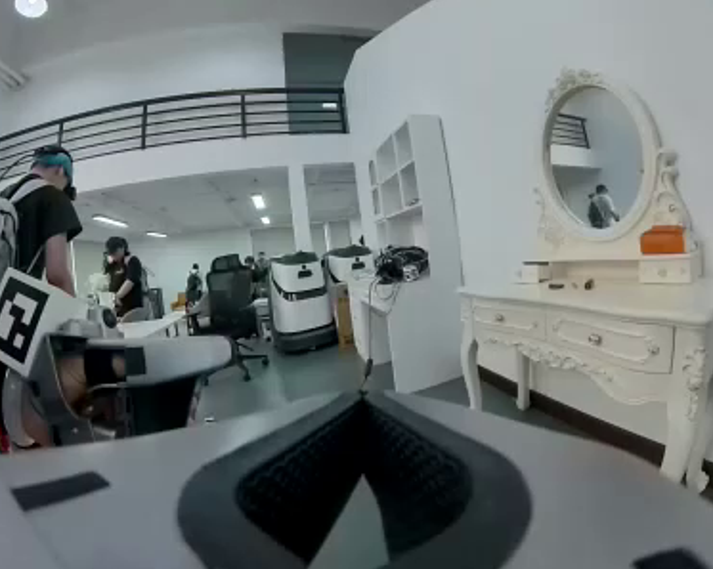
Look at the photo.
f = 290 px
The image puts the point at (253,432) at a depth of 0.08 meters.
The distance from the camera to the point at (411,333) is 1.84 meters.
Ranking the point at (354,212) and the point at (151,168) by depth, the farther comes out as the point at (354,212).
